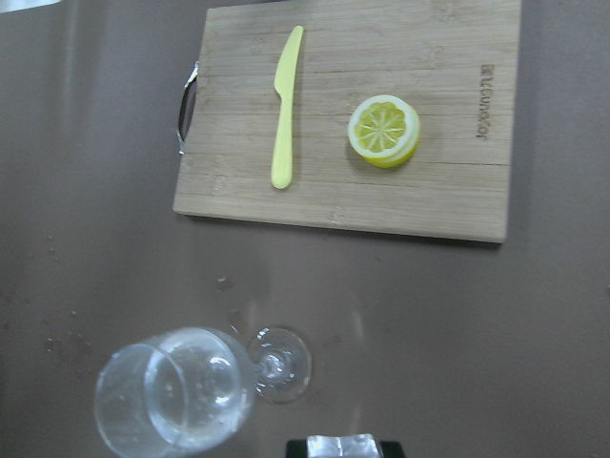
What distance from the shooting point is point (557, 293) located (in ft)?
1.165

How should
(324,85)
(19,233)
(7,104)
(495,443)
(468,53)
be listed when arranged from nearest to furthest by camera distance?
(495,443)
(468,53)
(324,85)
(19,233)
(7,104)

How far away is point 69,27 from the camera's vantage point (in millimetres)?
604

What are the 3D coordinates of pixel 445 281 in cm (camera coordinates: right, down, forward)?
(12.2, 4.8, 38.6)

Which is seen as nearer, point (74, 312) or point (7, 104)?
point (74, 312)

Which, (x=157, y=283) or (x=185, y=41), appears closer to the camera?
(x=157, y=283)

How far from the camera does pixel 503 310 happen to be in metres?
0.366

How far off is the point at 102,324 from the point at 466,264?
399 millimetres

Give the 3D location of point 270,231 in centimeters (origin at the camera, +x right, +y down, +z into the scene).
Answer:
(-3.7, 0.4, 45.1)

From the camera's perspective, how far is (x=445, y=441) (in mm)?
364

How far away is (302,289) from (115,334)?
228 mm

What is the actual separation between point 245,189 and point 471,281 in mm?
232

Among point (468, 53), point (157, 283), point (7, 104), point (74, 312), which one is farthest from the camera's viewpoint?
point (7, 104)

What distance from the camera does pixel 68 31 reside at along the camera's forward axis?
0.604 m

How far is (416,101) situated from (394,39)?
0.229ft

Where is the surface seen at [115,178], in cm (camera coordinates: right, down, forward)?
(-23.0, -5.9, 53.3)

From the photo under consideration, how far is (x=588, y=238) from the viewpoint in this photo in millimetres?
354

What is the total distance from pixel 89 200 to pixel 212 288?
8.25 inches

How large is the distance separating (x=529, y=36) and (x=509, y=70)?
4.6 cm

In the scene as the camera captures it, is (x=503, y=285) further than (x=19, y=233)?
No

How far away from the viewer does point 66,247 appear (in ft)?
1.776

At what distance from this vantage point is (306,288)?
1.403ft

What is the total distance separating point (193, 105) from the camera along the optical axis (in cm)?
51.0
